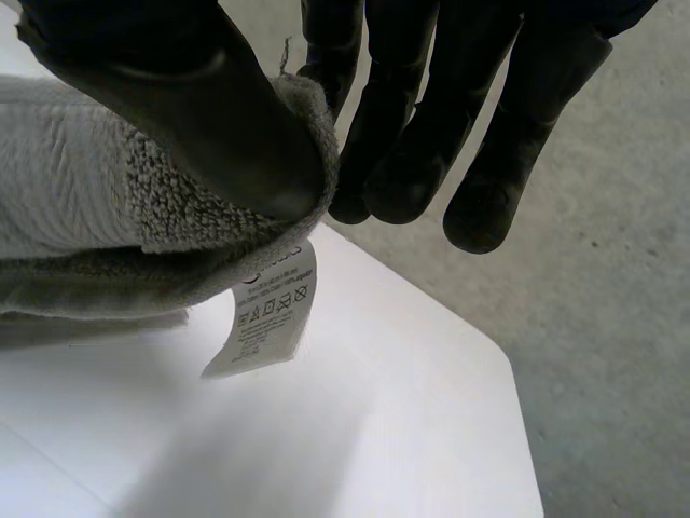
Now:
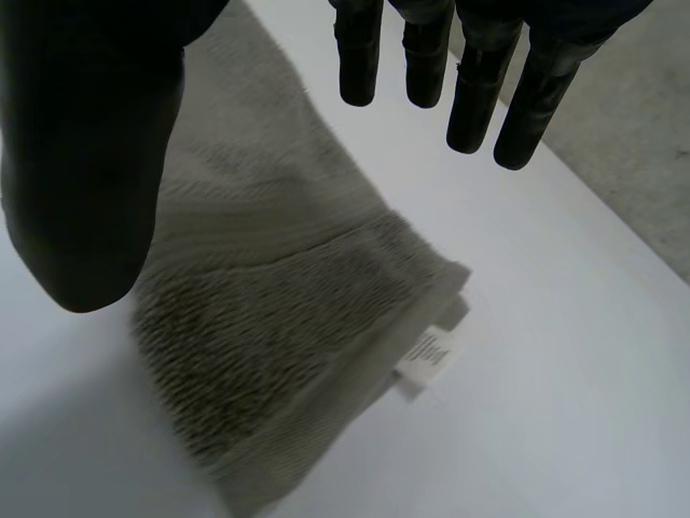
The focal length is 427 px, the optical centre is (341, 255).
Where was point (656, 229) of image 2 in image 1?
[425, 276]
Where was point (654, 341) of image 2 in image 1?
[425, 379]
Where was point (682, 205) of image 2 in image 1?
[436, 253]
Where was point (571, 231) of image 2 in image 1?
[345, 295]
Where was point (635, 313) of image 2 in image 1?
[407, 358]
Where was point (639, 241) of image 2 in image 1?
[416, 289]
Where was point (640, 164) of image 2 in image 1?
[397, 225]
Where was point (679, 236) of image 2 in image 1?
[443, 279]
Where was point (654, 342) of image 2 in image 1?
[425, 380]
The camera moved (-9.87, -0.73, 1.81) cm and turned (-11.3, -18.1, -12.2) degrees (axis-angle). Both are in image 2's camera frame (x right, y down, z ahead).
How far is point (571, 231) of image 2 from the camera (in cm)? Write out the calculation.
In image 1: (345, 295)
Lens distortion: small
With the camera's turn undone = (345, 295) rotated by (11.3, 18.1, 12.2) degrees = (484, 225)
Disparity in x = 484 - 571 = -87 px
Pixels from centre = 484 - 341 = 143 px
Depth = (focal length * move right - pixels from centre * move ahead) / disparity = (427 * (-9.87) - 143 * 1.81) / (-87) = (-4214.49 - 258.83) / (-87) = -4473.32 / (-87) = 51.4 cm
